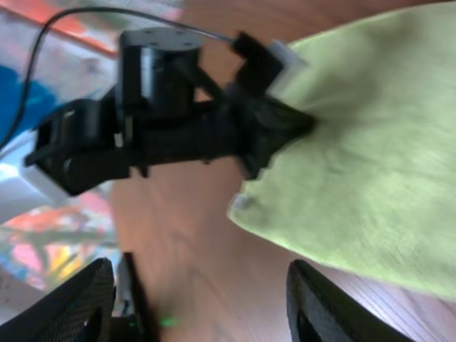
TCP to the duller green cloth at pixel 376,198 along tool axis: 178 mm
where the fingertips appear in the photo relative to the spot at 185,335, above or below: Above
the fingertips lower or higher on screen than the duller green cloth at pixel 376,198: Lower
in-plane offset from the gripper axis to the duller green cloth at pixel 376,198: Right: 165 mm; down: 71 mm
